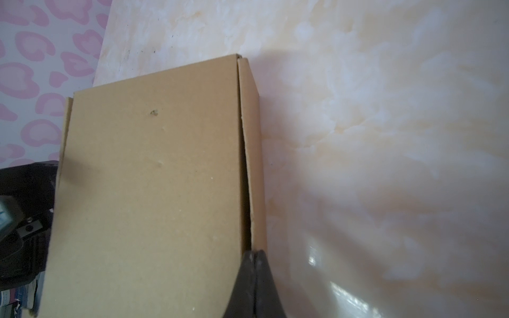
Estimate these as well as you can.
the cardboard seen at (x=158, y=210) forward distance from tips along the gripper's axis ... 0.028 m.
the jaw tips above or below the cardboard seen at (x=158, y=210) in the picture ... Below.
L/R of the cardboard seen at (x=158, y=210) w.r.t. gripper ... Left.
